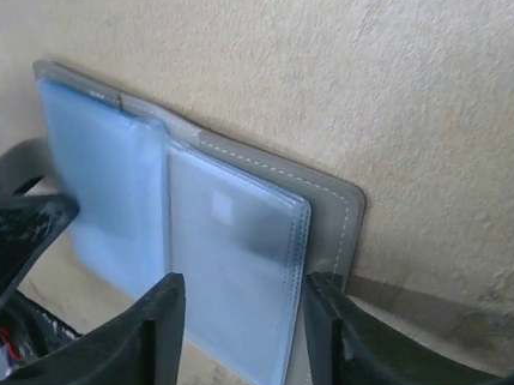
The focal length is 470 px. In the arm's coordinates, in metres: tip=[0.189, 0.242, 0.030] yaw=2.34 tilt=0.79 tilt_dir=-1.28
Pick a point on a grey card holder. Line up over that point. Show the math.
Grey card holder: pixel (337, 202)
Where the gripper would land: (270, 264)
Offset right in the image ~ 0.020 m
Offset up in the image ~ 0.029 m
Image right, in the arm's axes = (cos(yaw), sin(yaw)) = (cos(2.34), sin(2.34)) = (-0.696, 0.718)
Image up, in the arm's axes = (-sin(yaw), cos(yaw)) = (-0.718, -0.696)
Move = offset right * image right + offset up * image up = 0.020 * (-0.696, 0.718) + 0.029 * (-0.718, -0.696) = (-0.035, -0.006) m
Target = tip + move = (0.189, 0.242) + (-0.035, -0.006) = (0.154, 0.236) m
Length of the move = sqrt((-0.035)**2 + (-0.006)**2) = 0.036 m
Lined up to begin with (within 0.02 m)? 0.036 >= 0.02, so no
